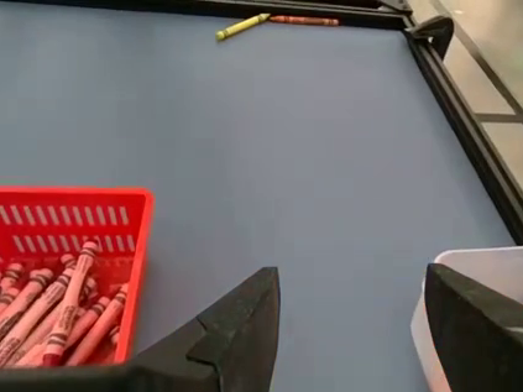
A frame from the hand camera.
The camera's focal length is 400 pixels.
gripper aim correction toward the crayons near (24,314) ... left: 0.18 m, down: 0.07 m
the red tray near (36,217) lateral offset from the jaws ... left: 0.19 m
the crayons near (24,314) forward separation from the gripper tips along the tool axis ... 0.10 m
